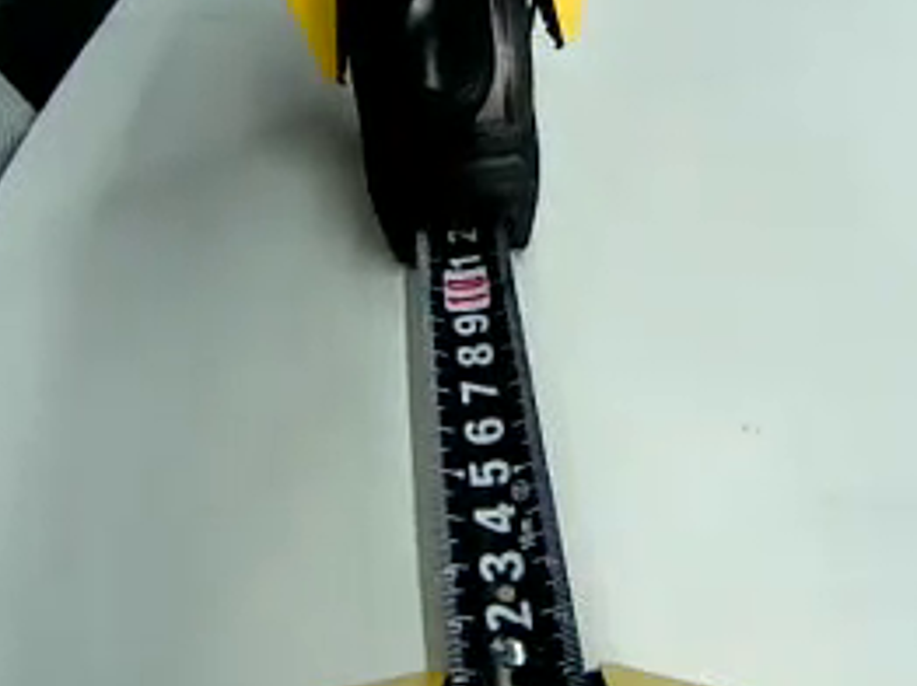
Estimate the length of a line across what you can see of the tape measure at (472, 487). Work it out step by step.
Actual size: about 2.3 cm
Endpoints: (431, 495), (549, 475)
Size in the image = sqrt((549 - 431)^2 + (495 - 475)^2) = 120 px
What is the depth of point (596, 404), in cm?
16.6
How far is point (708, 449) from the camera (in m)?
0.16
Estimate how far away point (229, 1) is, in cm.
33.1
